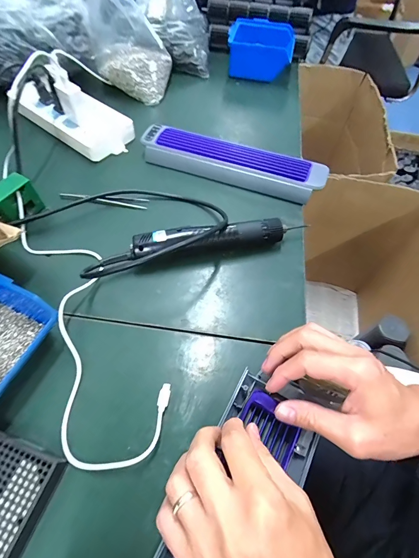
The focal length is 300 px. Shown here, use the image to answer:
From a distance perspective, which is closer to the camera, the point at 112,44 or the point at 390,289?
the point at 112,44

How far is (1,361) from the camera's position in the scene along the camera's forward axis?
0.32m

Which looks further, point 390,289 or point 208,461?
point 390,289

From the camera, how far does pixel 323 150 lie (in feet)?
4.69

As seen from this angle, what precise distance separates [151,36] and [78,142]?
27.0 centimetres

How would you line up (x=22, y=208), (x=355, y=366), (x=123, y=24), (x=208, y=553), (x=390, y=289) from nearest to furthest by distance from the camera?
(x=208, y=553), (x=355, y=366), (x=22, y=208), (x=123, y=24), (x=390, y=289)

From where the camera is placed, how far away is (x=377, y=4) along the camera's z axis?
1438 mm

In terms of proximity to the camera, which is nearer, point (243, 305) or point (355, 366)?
point (355, 366)

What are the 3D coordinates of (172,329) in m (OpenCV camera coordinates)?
(-0.044, 0.060, 0.358)

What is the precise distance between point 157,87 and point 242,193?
11.79 inches

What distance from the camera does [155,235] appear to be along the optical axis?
38.2 centimetres

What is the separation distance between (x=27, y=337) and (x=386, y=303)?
1.26m

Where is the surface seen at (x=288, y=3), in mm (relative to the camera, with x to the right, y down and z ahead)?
(167, -583, 644)

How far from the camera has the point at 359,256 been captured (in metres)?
1.06

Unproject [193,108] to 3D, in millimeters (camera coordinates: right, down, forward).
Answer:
(-35, -381, 678)

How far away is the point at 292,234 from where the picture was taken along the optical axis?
42.9 cm

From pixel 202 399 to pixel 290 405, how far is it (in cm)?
9.4

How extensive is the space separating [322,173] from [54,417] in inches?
18.85

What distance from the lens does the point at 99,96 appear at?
61.7 centimetres

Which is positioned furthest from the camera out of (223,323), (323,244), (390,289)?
(390,289)

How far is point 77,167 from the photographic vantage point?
1.654ft

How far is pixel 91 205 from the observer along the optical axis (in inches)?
17.71

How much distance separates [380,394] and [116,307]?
285 mm
